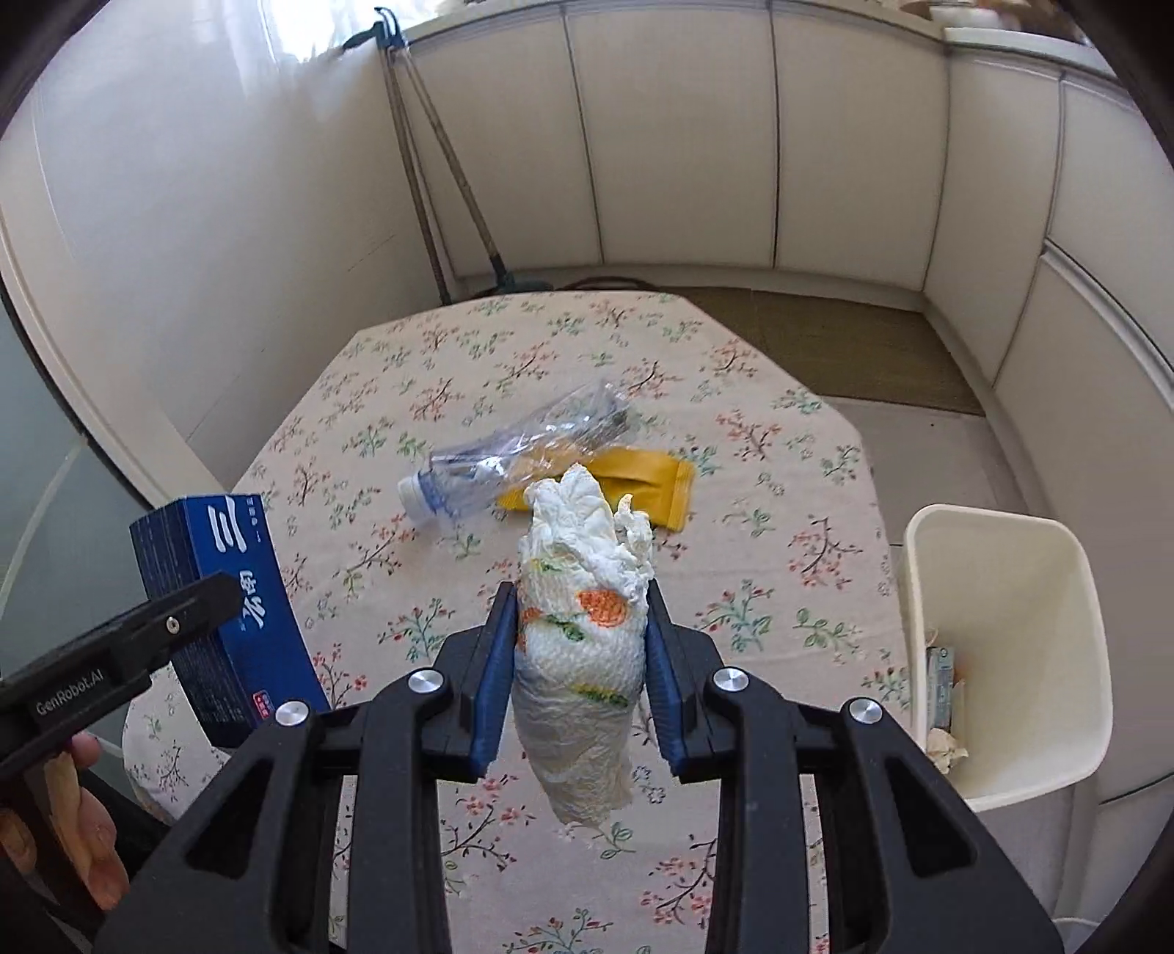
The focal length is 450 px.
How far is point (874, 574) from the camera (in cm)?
24.6
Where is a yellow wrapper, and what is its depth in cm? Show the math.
Location: (646, 478)
Endpoints: (584, 461), (689, 499)
Size in pixels = sqrt((689 - 584)^2 + (499 - 461)^2) = 112 px
Actual size ≈ 7.8 cm
Depth = focal length * actual size / size in pixels = 450 * 7.8 / 112 = 31.3 cm
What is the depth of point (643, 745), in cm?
21.1
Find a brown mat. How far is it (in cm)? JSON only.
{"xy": [829, 344], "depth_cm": 81.5}
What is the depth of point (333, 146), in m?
0.565
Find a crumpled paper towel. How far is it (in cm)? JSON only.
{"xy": [579, 646], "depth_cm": 9.7}
